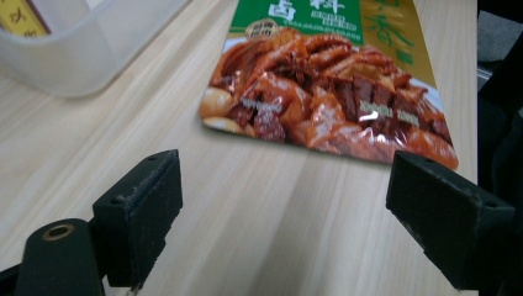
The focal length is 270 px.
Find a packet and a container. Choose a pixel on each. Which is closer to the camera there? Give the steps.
Packet: pixel (322, 84), depth ≈ 17.6 cm
Container: pixel (68, 62), depth ≈ 13.5 cm
Comparison: 13.5 < 17.6
Closer: container
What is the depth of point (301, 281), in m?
0.130
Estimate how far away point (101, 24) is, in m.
0.140
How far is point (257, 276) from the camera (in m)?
0.129
